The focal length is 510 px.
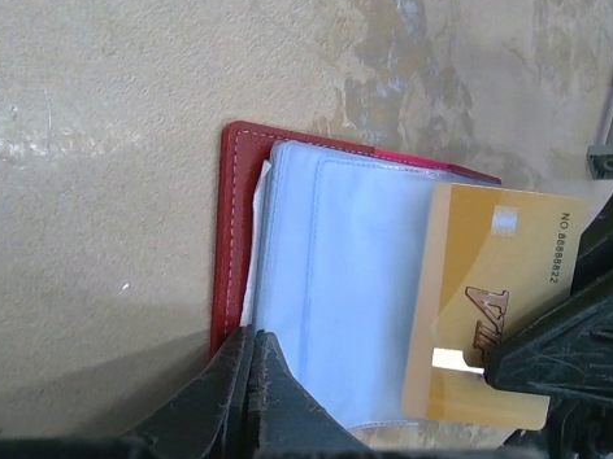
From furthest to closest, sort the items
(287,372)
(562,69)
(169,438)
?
(562,69) → (287,372) → (169,438)

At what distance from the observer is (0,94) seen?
0.102 metres

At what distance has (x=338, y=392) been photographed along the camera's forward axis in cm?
17.0

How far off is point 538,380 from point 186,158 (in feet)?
0.428

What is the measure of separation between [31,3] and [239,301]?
8.9 cm

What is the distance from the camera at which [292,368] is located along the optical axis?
157mm

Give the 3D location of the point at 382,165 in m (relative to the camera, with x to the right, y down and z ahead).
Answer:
(0.026, -0.022, 0.178)

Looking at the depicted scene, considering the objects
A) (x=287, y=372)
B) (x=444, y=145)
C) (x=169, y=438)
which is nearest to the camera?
(x=169, y=438)

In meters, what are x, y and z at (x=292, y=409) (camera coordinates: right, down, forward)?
(-0.002, 0.031, 0.087)

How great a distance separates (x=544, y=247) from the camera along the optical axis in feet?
0.550

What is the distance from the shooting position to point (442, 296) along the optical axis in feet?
0.587

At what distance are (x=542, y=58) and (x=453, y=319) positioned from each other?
21.9 centimetres

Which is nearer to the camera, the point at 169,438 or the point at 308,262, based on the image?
the point at 169,438

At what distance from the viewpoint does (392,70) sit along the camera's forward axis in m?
0.205

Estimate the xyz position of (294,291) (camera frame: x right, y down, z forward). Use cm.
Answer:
(-0.4, 1.9, 15.6)

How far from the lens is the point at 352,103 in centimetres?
18.7

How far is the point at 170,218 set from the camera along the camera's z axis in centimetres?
13.3

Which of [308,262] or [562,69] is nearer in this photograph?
[308,262]

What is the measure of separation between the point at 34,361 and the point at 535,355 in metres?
0.146

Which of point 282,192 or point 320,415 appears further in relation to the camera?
point 282,192

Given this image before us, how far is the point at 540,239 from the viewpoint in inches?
6.60

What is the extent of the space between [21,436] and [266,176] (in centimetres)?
9.1
